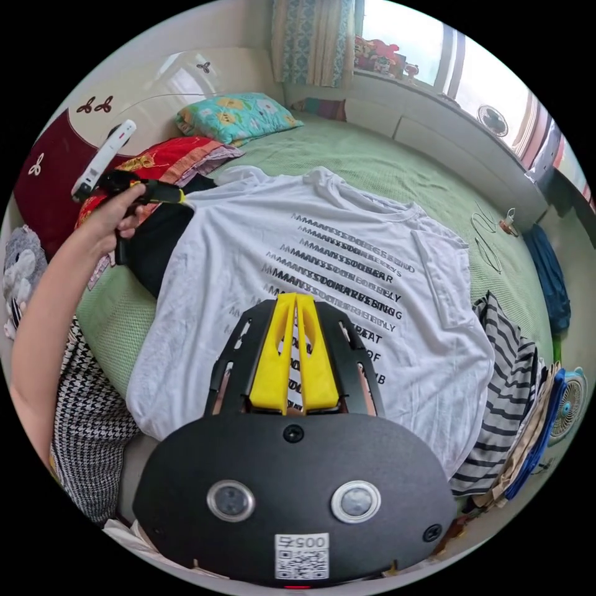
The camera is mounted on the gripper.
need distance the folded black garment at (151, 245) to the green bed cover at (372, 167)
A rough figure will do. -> roughly 64 centimetres
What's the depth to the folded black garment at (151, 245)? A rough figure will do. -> roughly 26 centimetres
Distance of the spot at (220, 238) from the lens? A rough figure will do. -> roughly 25 centimetres
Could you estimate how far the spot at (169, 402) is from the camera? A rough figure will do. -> roughly 18 centimetres
